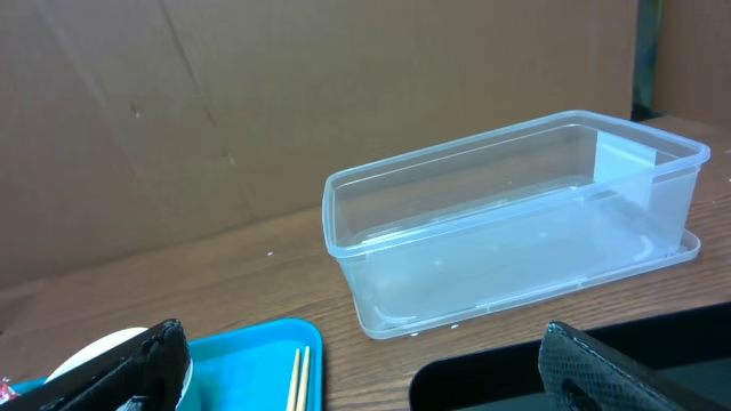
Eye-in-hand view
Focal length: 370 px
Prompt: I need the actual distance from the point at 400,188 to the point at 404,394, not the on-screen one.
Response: Roughly 240 mm.

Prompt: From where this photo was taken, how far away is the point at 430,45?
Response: 545 mm or so.

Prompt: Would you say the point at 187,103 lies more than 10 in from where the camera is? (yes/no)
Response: Yes

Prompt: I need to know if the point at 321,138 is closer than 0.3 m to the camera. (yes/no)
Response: No

